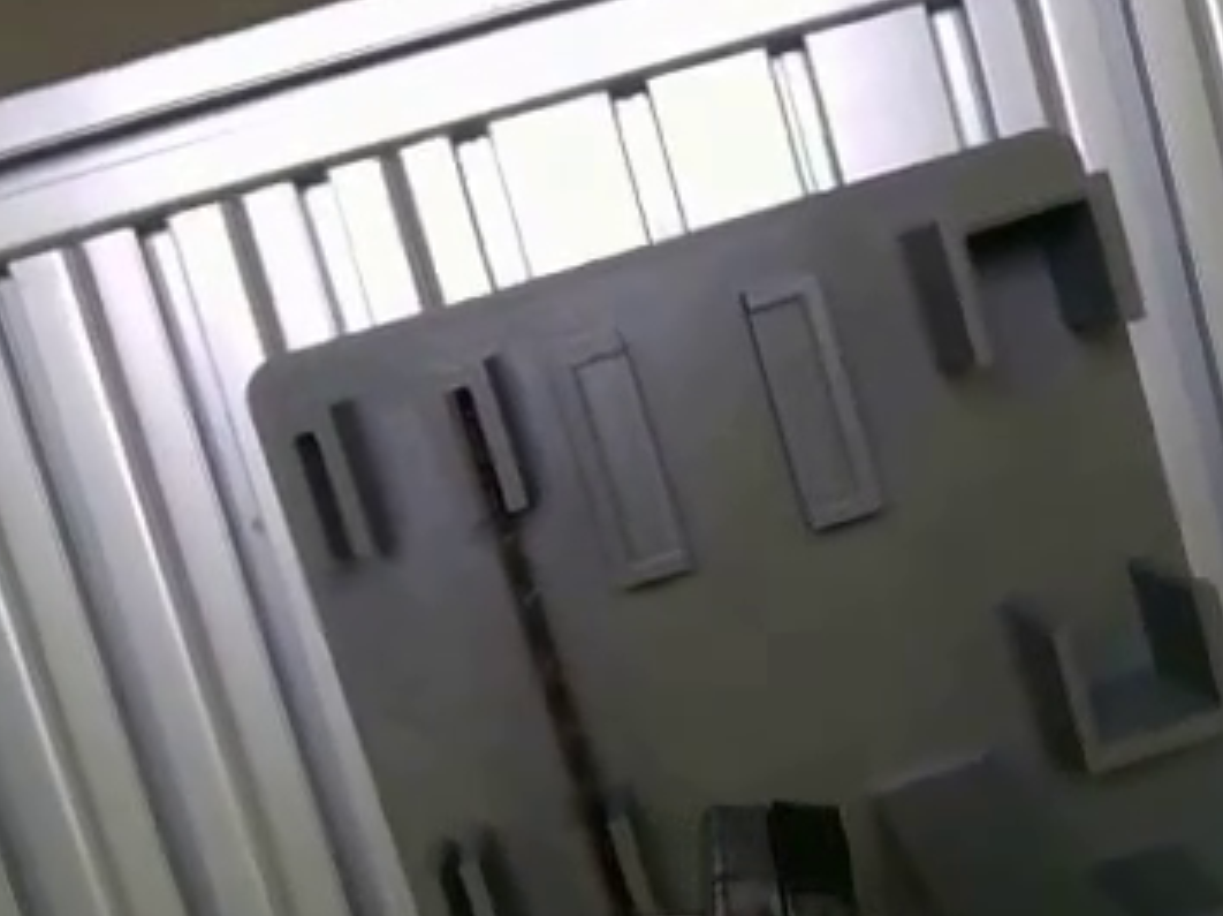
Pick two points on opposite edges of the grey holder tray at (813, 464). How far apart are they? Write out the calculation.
True span ≈ 20.3 cm
Edge pixels: (377, 770), (1176, 539)
Span in pixels = √((1176 - 377)² + (770 - 539)²) = 832 px
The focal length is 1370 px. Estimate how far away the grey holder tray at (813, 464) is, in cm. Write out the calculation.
Depth = focal length · true span / span in pixels = 1370 · 20.3 / 832 = 33.4 cm
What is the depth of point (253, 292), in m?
0.33
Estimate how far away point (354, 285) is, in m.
0.33
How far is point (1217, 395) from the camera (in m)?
0.34
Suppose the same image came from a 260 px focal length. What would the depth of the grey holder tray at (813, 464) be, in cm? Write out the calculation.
Depth = focal length · true span / span in pixels = 260 · 20.3 / 832 = 6.3 cm
